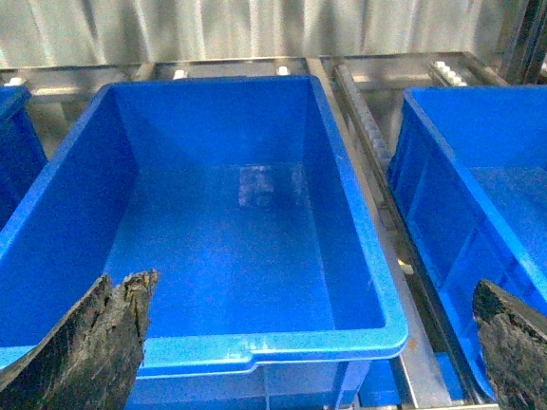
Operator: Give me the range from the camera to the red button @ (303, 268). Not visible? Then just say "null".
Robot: null
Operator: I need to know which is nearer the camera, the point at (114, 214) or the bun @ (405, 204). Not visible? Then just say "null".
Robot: null
